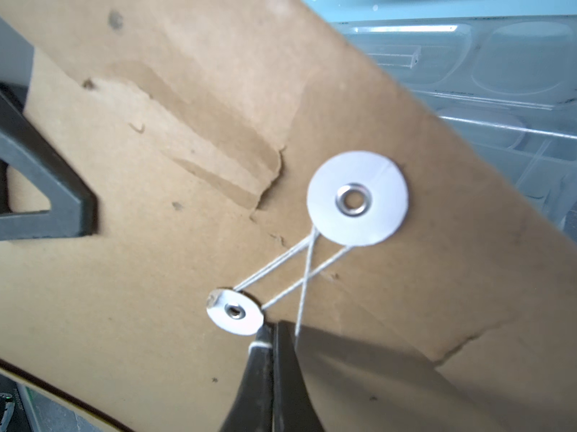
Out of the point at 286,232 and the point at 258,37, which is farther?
the point at 286,232

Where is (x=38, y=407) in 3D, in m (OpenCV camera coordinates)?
(-0.338, 0.242, 0.311)

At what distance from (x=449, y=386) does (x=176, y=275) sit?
0.404 ft

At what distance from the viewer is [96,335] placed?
127 mm

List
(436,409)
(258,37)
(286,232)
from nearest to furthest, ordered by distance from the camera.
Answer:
(258,37), (286,232), (436,409)

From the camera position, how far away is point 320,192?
0.248ft

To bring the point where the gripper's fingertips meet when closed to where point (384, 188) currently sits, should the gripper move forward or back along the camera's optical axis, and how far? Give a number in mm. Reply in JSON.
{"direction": "back", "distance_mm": 25}

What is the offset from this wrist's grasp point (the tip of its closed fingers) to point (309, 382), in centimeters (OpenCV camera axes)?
(1.6, 2.6, 2.2)

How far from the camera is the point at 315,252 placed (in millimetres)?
91

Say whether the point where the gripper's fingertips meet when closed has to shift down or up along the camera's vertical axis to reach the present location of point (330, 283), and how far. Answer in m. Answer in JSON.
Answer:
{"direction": "up", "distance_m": 0.023}

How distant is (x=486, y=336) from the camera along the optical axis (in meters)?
0.092

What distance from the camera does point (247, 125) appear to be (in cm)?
7.0

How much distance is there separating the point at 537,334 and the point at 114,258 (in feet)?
0.532

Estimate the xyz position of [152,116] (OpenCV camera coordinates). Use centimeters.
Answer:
(-4.4, -3.0, 7.5)

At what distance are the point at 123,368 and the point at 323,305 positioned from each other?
4.90 inches

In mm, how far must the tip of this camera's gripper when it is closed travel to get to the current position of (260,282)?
24

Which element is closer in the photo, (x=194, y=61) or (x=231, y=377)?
(x=194, y=61)

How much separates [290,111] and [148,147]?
2.02 inches

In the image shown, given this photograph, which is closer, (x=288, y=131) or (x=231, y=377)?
(x=288, y=131)

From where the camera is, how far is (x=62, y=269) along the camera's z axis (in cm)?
11.3

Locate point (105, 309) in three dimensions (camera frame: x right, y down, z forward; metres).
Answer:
(-0.093, 0.044, 0.118)

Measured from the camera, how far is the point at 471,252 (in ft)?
0.254

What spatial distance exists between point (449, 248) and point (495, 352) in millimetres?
47

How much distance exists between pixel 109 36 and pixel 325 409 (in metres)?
0.162

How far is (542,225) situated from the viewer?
0.069 m

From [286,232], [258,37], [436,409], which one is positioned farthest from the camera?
[436,409]

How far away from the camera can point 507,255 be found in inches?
2.97
